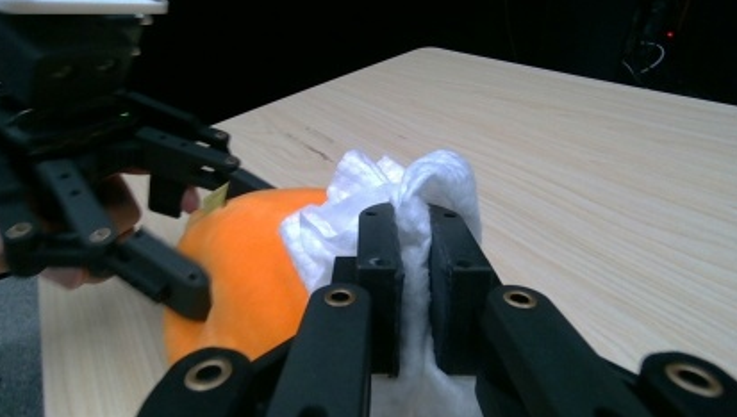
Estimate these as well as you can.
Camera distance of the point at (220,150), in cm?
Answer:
20.5 centimeters or so.
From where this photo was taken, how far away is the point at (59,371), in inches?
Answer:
Roughly 9.2 inches.
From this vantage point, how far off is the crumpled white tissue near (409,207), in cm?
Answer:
About 9.4 centimeters from the camera.
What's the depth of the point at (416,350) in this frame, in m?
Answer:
Depth: 0.080 meters.
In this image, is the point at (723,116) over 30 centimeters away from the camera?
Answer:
Yes
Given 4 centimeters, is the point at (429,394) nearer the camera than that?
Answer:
No
